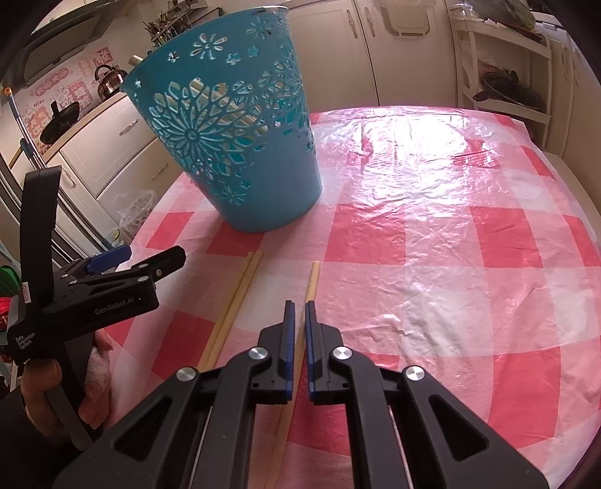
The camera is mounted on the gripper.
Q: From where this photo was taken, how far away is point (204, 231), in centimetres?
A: I'd say 21.8 cm.
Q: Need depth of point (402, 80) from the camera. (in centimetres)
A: I'd say 70.5 cm.
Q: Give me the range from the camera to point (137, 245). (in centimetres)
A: Looks like 24.3 cm.
